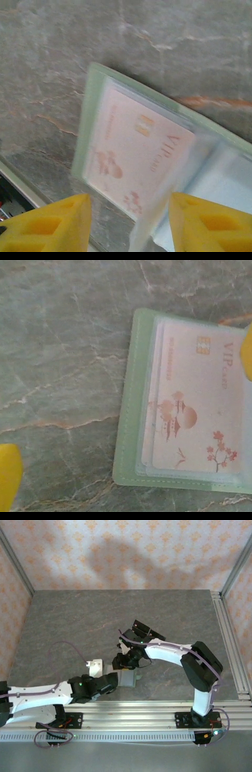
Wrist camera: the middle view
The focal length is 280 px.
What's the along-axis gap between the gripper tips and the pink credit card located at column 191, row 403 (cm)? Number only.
6.9

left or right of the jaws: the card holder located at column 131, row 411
left

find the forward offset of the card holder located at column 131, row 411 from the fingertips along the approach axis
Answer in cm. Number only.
6.3

